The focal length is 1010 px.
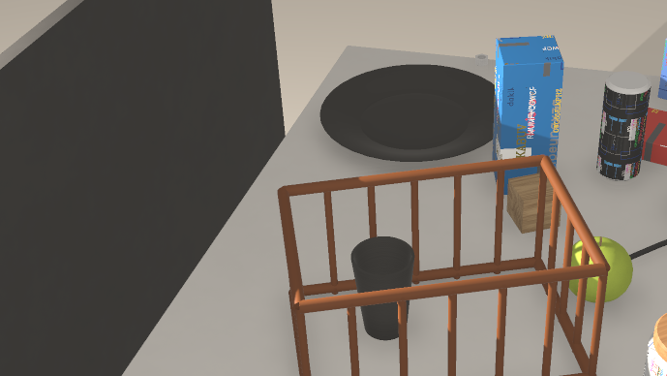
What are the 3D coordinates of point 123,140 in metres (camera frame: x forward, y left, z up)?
(1.257, 0.263, 0.060)

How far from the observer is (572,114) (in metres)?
1.43

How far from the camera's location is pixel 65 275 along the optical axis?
46.16 inches

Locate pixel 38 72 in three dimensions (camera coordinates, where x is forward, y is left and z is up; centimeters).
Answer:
(106.4, 31.4, 12.3)

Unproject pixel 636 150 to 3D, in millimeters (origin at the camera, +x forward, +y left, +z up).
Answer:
(1262, -375, 46)

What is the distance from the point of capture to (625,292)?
1.12m

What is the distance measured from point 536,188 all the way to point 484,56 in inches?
16.18

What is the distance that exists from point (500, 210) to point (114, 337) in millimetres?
536

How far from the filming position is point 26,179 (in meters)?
1.07

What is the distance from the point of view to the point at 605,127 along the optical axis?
1257 mm

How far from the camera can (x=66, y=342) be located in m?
1.20

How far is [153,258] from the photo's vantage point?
1381 mm

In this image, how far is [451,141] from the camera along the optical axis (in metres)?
1.38

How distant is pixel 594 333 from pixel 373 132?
1.734 feet

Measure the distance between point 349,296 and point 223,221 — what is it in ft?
2.33

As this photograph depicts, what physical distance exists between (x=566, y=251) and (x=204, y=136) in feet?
2.09

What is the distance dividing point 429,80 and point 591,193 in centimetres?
33.8

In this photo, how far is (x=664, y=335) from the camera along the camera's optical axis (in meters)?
0.89
